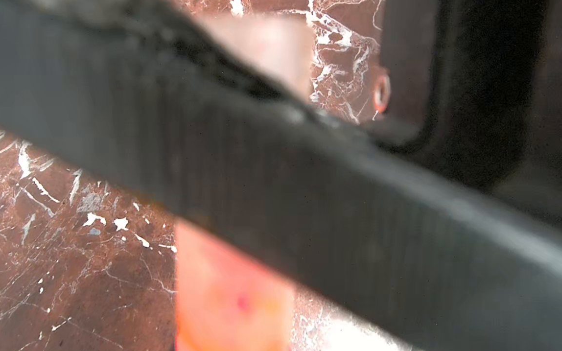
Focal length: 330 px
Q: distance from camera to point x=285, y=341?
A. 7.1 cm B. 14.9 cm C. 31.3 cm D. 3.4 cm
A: A. 7.1 cm
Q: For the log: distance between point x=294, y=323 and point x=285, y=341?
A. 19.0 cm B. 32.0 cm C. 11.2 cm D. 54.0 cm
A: A. 19.0 cm
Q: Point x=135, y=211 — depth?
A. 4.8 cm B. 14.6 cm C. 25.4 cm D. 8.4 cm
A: C. 25.4 cm
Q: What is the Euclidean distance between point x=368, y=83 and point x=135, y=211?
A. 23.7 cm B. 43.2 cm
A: A. 23.7 cm
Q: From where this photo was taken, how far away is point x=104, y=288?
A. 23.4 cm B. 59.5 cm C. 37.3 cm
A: A. 23.4 cm
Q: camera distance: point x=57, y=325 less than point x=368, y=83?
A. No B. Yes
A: B. Yes
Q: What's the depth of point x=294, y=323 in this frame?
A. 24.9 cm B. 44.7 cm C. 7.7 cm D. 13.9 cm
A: A. 24.9 cm
